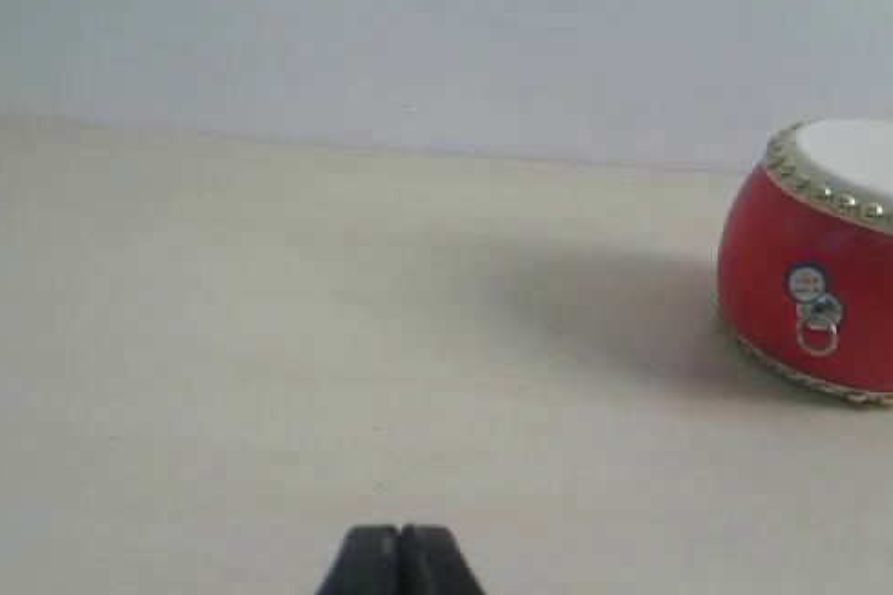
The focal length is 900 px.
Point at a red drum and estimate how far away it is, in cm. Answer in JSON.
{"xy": [853, 245], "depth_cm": 40.3}
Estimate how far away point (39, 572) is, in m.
0.34
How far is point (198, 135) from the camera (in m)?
0.68
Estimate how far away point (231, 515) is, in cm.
36.6
